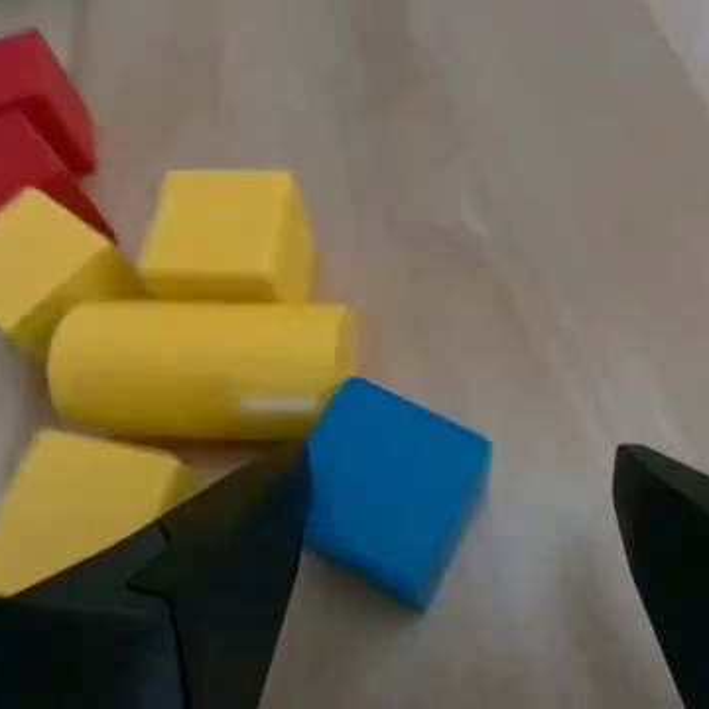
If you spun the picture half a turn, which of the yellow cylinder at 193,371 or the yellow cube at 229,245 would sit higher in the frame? The yellow cylinder
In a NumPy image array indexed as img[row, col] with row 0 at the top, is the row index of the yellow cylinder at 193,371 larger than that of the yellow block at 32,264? Yes
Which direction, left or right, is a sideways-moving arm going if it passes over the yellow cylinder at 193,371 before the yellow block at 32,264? Left
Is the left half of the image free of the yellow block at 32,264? No
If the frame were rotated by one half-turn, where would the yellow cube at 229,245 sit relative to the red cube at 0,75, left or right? Left
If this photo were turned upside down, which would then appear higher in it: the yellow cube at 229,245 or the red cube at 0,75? The yellow cube
